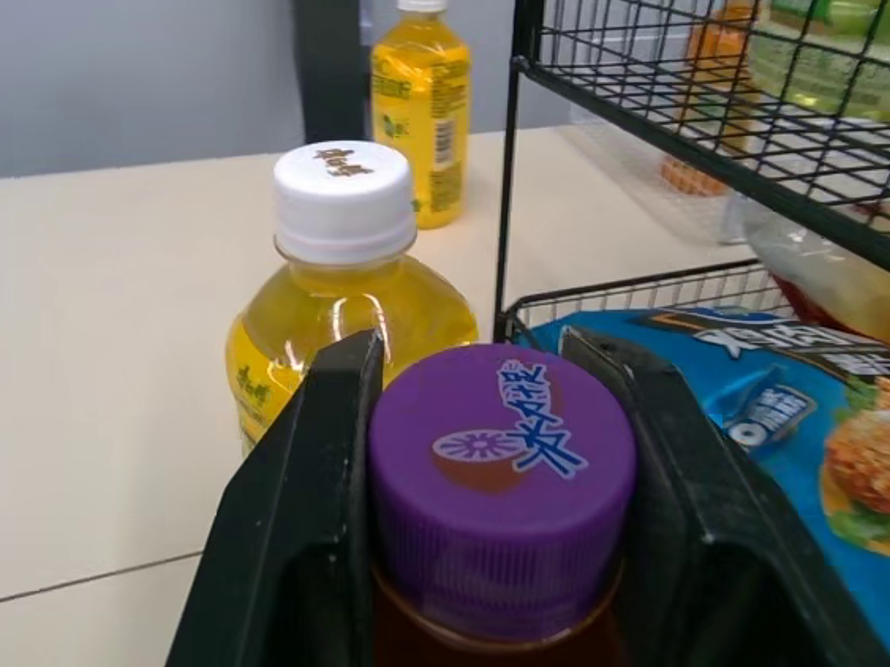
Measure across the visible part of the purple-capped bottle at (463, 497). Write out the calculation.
True size ≈ 2.6 cm
Endpoints: (373, 497), (628, 497)
Size in the image = 628 - 373 = 255 px
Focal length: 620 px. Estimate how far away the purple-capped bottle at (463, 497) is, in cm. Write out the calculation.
Depth = focal length × true size / size in the image = 620 × 2.6 / 255 = 6.3 cm
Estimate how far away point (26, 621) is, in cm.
20.4
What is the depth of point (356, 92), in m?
0.676
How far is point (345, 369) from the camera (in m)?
0.078
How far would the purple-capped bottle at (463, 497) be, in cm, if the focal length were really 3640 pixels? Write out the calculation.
Depth = focal length × true size / size in the image = 3640 × 2.6 / 255 = 37.1 cm
